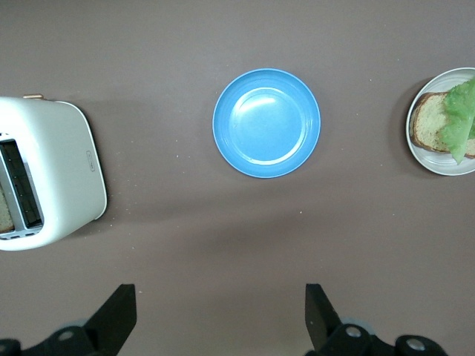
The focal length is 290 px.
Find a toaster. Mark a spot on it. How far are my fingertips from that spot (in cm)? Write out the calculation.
Where the fingertips would meet: at (221, 289), depth ≈ 16.4 cm
Toaster: at (53, 194), depth ≈ 41.5 cm
Forward = object depth - fingertip depth = 41.5 - 16.4 = 25.1 cm
Right of the fingertips ≈ -26.0 cm
Down from the fingertips ≈ -4.3 cm
Straight-line distance = √(forward² + right² + down²) = √(25.1² + (-26.0)² + (-4.3)²) = 36.4 cm
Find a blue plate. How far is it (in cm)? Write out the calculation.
Pixel: (266, 118)
Edges: (266, 69), (266, 177)
Span in pixels = 177 - 69 = 108 px
True span ≈ 19.9 cm
Distance from the camera = focal length · true span / span in pixels = 290 · 19.9 / 108 = 53.4 cm
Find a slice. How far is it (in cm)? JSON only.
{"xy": [429, 119], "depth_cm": 53.4}
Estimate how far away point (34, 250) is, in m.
0.593
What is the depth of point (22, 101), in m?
0.404
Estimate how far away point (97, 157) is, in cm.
54.9
